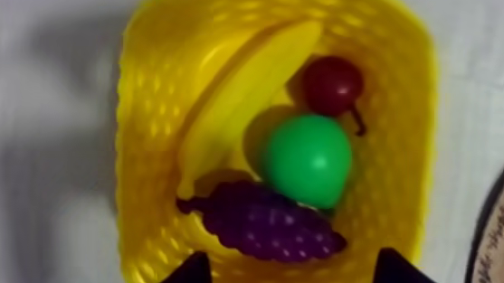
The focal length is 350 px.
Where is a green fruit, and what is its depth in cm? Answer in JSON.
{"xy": [308, 151], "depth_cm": 24.1}
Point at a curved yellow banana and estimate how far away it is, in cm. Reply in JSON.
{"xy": [270, 61], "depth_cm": 25.7}
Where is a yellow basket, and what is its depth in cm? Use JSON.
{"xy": [200, 16], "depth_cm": 21.6}
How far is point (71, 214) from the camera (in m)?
0.300
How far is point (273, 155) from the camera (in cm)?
24.9
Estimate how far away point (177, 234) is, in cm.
25.8
